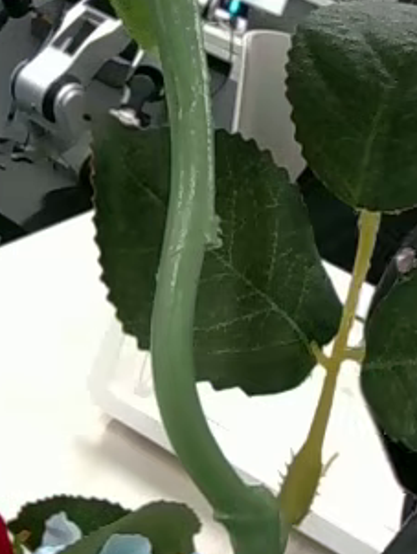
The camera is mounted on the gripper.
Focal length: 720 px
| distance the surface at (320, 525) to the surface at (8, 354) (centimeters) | 29.9 |
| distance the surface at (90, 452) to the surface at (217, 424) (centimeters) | 12.1 |
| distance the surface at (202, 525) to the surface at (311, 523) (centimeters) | 8.0 |
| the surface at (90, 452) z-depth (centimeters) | 56.5 |
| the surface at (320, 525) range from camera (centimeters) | 52.2 |
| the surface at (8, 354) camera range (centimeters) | 63.5 |
